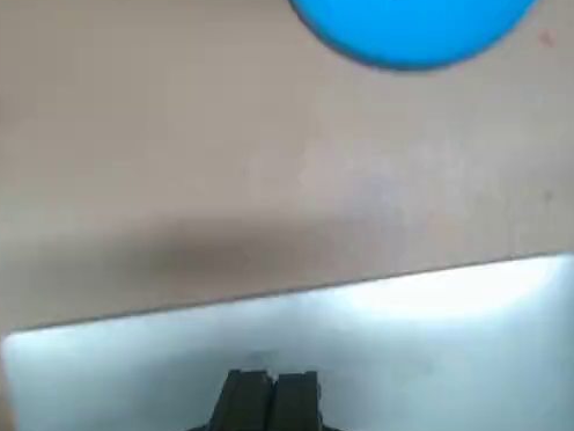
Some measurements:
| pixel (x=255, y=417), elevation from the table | 12.2 cm. |
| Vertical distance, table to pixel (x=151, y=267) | 0.0 cm. |
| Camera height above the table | 23.4 cm. |
